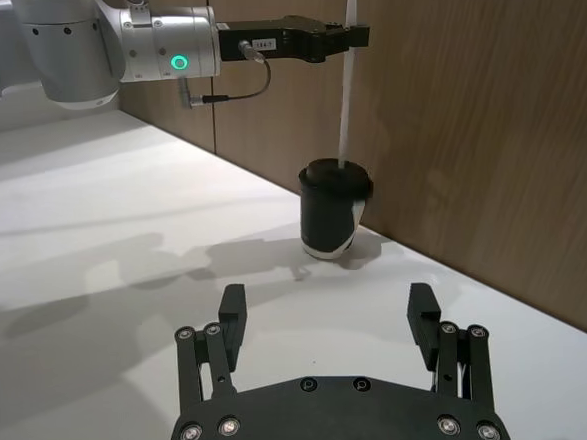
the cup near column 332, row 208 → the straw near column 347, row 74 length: 0.139 metres
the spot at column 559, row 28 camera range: 0.323 metres
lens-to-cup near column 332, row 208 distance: 0.427 metres
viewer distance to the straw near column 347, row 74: 0.390 metres
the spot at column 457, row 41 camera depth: 0.381 metres
